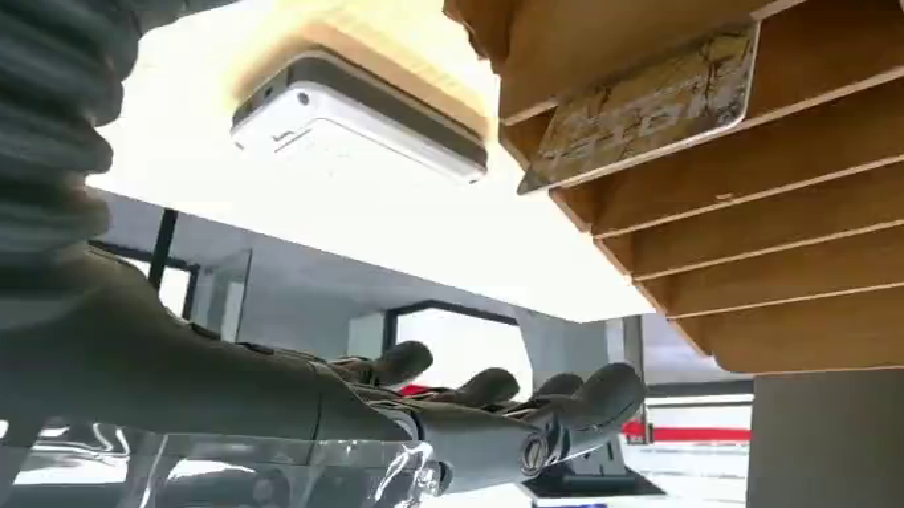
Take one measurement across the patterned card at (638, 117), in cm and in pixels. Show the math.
Actual span ≈ 5.4 cm
Edges: (528, 167), (754, 66)
Span in pixels = √((754 − 528)² + (167 − 66)²) = 248 px
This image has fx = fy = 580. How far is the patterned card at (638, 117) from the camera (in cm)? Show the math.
Distance from the camera = focal length × actual span ÷ span in pixels = 580 × 5.4 ÷ 248 = 12.6 cm
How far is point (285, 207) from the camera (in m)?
0.42
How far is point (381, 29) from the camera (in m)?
0.25
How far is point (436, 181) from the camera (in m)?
0.32
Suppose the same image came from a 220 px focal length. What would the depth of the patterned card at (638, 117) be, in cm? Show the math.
Distance from the camera = focal length × actual span ÷ span in pixels = 220 × 5.4 ÷ 248 = 4.8 cm
